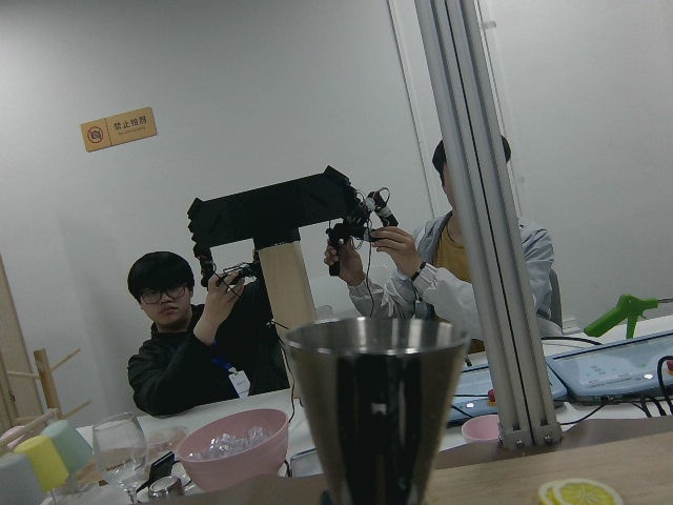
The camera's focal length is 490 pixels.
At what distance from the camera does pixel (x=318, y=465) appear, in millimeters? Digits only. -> 801
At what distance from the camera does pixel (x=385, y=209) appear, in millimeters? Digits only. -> 1224
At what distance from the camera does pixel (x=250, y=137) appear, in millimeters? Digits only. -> 2521
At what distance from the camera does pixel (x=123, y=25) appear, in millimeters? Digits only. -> 2528
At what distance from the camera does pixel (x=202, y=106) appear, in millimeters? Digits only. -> 2525
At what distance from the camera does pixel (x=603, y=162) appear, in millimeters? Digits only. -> 2371
